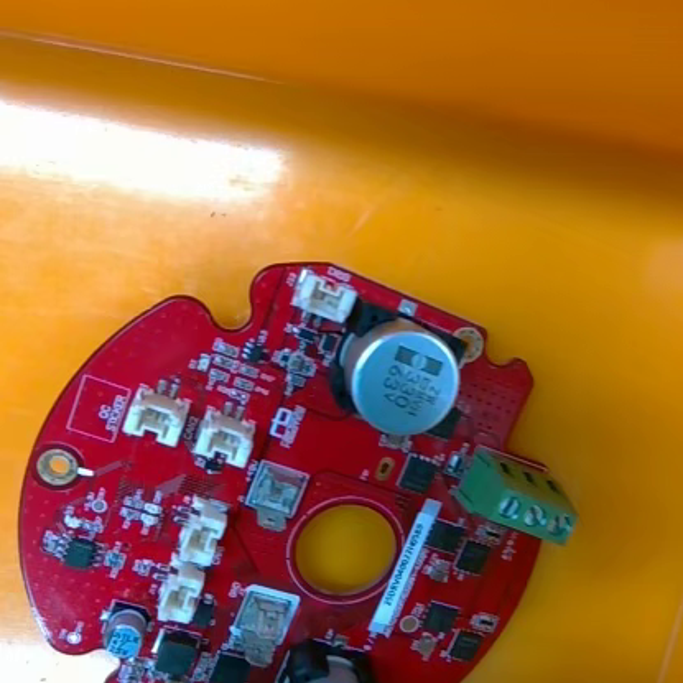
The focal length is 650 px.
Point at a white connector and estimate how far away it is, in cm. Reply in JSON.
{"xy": [165, 418], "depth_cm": 9.9}
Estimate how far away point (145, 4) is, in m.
0.089
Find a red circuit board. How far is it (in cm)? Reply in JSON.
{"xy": [132, 507], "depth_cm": 10.5}
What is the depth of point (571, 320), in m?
0.117
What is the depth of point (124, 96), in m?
0.105
